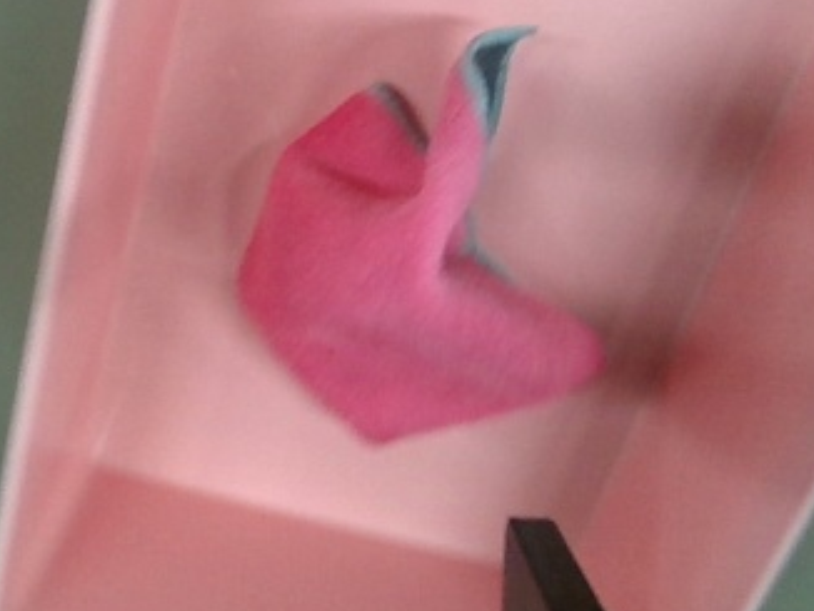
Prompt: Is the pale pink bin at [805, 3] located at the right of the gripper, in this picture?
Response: yes

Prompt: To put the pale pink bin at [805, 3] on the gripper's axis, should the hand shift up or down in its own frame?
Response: Up.

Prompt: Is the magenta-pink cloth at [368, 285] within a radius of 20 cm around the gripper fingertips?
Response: yes

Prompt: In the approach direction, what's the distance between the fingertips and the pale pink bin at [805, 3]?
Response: About 7.2 in.

